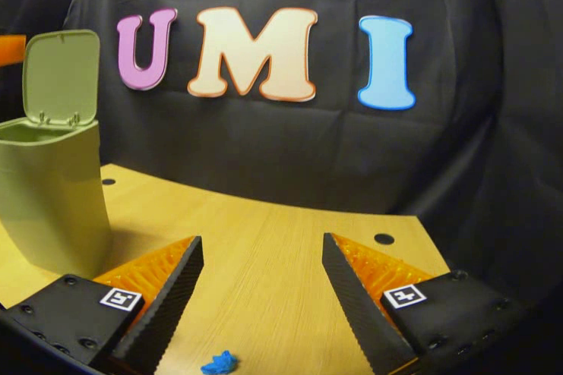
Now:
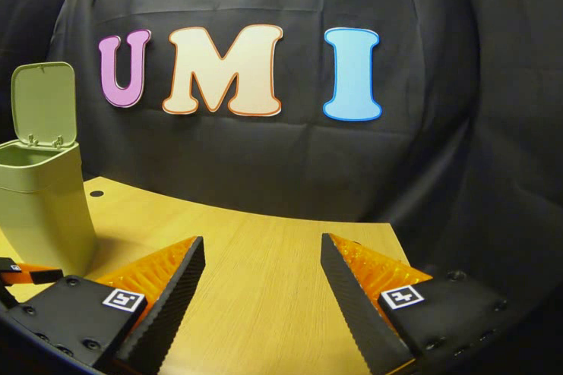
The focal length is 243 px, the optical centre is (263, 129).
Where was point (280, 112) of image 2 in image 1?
[314, 97]
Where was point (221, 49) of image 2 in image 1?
[253, 31]
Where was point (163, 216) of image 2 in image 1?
[182, 207]
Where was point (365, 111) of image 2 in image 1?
[400, 99]
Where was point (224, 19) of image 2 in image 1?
[256, 1]
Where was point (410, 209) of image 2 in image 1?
[436, 201]
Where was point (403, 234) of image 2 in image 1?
[430, 226]
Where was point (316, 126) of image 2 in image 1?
[350, 113]
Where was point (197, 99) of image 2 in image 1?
[227, 81]
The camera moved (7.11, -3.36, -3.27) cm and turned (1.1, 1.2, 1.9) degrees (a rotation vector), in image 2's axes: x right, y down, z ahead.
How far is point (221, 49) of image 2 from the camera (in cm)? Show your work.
Same point in image 1: (253, 31)
Lens distortion: too large to triangulate
Estimated depth ≈ 66.5 cm
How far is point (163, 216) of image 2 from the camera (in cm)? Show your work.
Same point in image 1: (182, 207)
Lens distortion: too large to triangulate
Estimated depth ≈ 61.9 cm
